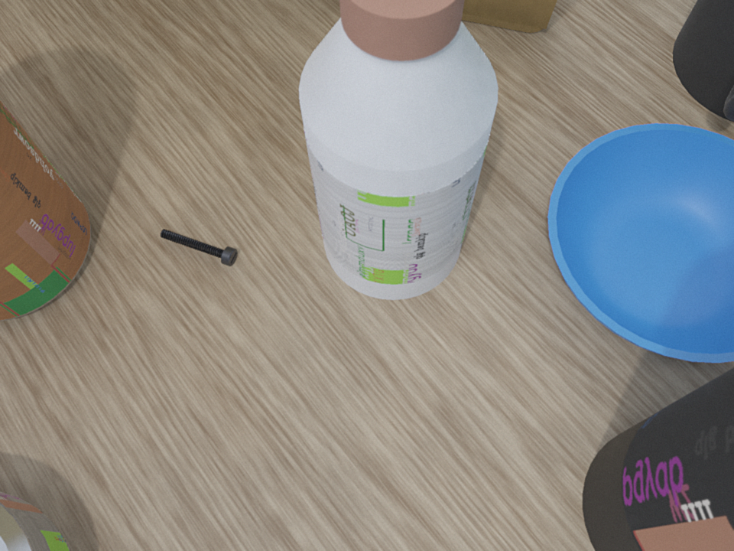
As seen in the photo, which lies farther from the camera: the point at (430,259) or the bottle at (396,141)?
point at (430,259)
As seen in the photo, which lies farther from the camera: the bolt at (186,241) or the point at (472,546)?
bolt at (186,241)
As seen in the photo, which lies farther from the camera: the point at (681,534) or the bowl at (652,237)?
bowl at (652,237)
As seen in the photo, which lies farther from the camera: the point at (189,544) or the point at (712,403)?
point at (189,544)
